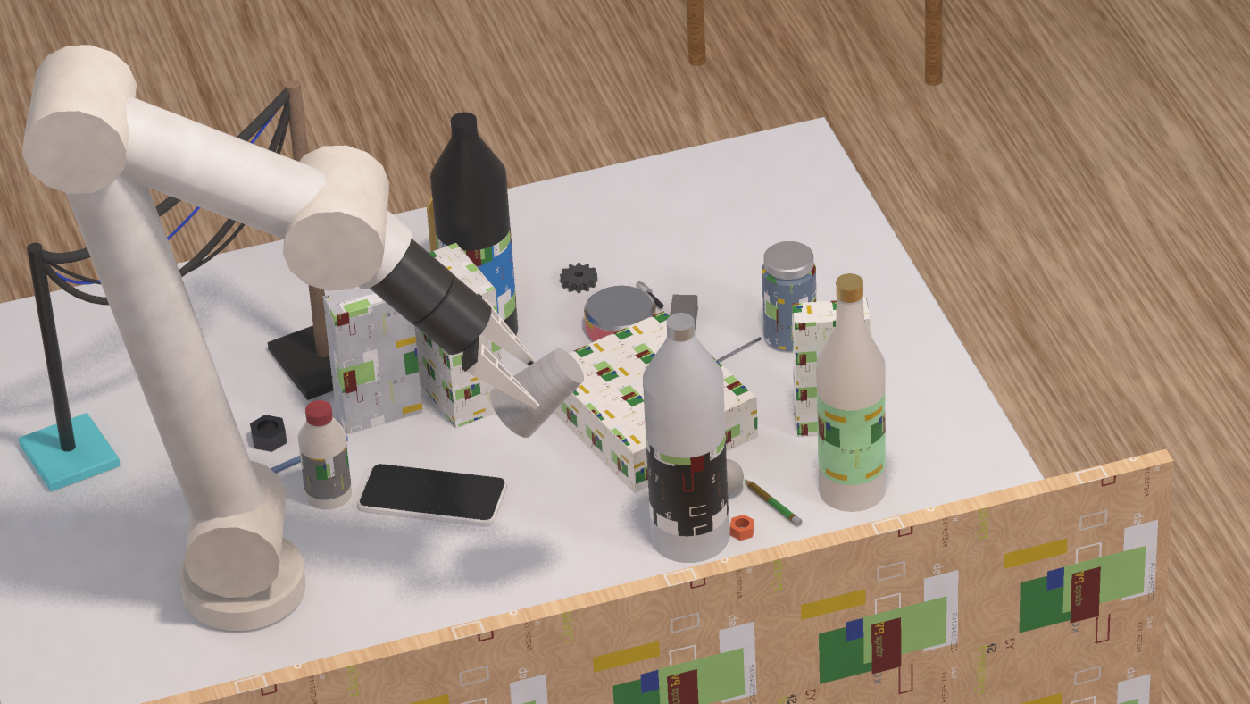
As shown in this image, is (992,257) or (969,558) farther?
(992,257)

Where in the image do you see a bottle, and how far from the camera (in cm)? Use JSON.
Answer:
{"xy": [324, 458], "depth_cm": 470.4}

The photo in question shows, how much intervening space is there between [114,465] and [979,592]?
107.0 cm

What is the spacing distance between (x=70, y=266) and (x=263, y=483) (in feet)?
5.97

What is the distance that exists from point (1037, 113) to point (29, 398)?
2.13 m

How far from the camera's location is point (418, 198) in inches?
252.86

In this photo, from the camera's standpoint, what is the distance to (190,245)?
20.860 feet

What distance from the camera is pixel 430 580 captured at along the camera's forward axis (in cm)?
465.3

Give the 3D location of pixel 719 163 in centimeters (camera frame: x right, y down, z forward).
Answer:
(11.8, -23.6, 522.4)

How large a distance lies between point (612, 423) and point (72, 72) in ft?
2.78

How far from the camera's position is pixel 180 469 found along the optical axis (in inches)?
177.07

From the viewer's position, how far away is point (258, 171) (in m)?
4.28

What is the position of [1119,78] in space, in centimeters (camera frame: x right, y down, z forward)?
(77.9, -43.1, 658.4)

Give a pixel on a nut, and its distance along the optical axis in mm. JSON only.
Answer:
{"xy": [268, 432], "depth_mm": 4860}

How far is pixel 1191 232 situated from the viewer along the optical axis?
6.27 metres

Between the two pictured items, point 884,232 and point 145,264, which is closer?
point 145,264

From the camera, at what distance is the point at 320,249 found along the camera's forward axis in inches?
169.49

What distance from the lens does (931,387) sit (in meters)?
4.87

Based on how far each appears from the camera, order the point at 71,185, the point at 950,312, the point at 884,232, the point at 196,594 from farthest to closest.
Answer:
the point at 950,312 > the point at 884,232 > the point at 196,594 > the point at 71,185
